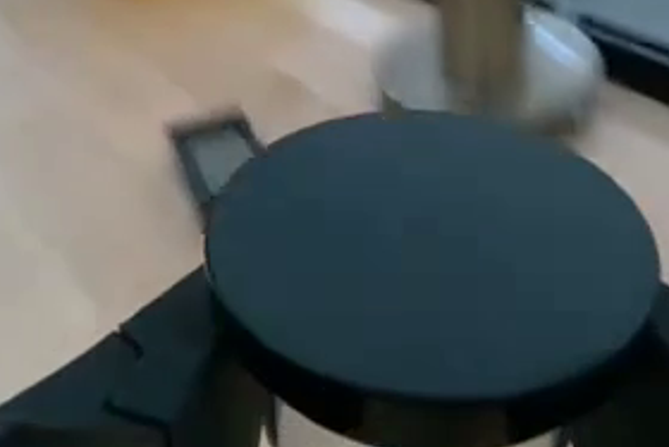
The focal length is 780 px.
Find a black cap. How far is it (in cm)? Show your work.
Position in the image: (433, 259)
Endpoints: (211, 283), (658, 283)
Apparent size = 658 - 211 = 447 px
True size ~ 4.3 cm
Depth = focal length * true size / apparent size = 780 * 4.3 / 447 = 7.5 cm
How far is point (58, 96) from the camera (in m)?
0.388
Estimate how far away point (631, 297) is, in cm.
7.2
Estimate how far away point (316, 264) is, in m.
0.076
